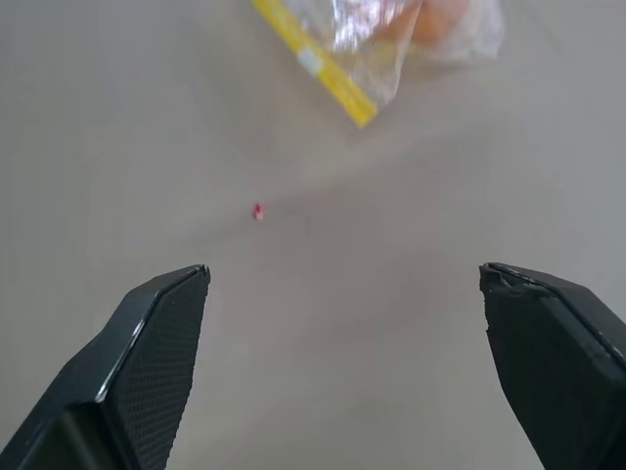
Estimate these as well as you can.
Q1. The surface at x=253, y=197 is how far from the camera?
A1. 18.9 centimeters

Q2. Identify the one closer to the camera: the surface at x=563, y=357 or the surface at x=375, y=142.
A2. the surface at x=563, y=357

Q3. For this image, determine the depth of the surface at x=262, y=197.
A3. 19.0 centimeters

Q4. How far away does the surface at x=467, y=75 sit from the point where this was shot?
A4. 23.9 centimeters

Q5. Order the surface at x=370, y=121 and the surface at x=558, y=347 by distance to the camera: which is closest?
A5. the surface at x=558, y=347

